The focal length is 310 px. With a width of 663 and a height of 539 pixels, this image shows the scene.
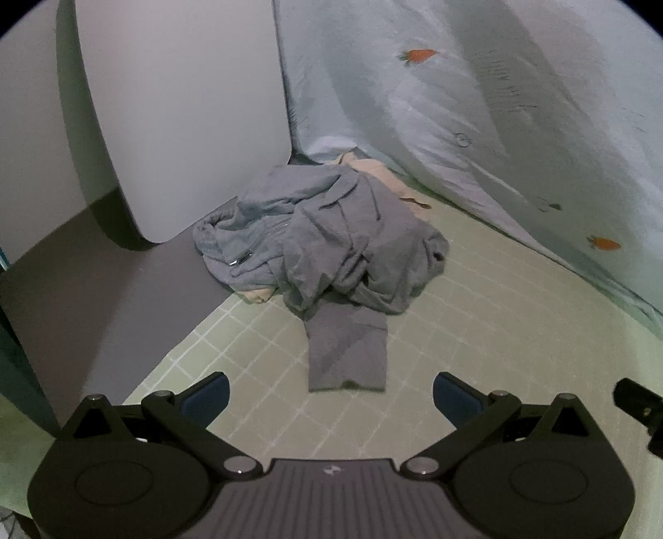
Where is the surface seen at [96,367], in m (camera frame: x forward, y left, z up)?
(0.309, 0.313, -0.109)

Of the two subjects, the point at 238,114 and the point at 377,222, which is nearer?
the point at 377,222

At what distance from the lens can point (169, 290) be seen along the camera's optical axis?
40.4cm

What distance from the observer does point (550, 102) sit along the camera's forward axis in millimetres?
331

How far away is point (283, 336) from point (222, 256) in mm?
177

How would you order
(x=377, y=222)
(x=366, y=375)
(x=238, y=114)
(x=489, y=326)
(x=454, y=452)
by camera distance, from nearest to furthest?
(x=454, y=452) → (x=366, y=375) → (x=489, y=326) → (x=377, y=222) → (x=238, y=114)

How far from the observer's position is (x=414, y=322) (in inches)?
15.12

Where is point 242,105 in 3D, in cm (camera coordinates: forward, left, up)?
(52.2, 17.9, 36.5)

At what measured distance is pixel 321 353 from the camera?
0.349m

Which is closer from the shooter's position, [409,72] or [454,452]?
[454,452]

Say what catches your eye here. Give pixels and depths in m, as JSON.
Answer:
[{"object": "small metal zip", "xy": [239, 261], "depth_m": 0.443}, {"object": "beige cloth", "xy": [373, 166], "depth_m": 0.564}, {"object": "green checked mat", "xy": [477, 315], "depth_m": 0.395}, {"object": "grey garment", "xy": [327, 245], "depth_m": 0.414}]

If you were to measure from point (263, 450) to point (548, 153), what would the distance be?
600 millimetres

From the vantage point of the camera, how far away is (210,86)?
45.1 centimetres

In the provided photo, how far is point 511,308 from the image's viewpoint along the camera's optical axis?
405 mm

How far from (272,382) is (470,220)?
0.470m

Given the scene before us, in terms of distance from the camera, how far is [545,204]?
44.6 centimetres

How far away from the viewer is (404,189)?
0.541 meters

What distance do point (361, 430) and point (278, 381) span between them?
10.5 centimetres
